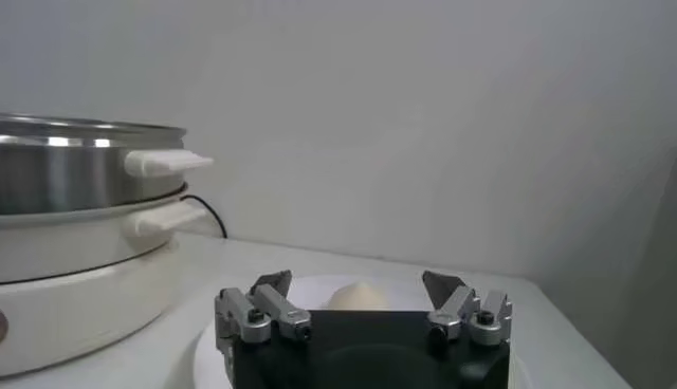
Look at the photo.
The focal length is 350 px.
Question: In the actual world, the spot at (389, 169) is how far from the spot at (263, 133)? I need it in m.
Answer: Straight line: 0.251 m.

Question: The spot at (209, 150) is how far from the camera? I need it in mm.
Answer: Estimated at 702 mm.

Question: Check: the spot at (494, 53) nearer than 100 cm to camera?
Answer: yes

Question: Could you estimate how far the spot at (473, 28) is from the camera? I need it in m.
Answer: The spot at (473, 28) sits about 0.582 m away.

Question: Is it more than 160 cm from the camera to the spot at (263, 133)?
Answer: no

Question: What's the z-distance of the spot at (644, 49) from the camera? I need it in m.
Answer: About 0.547 m.

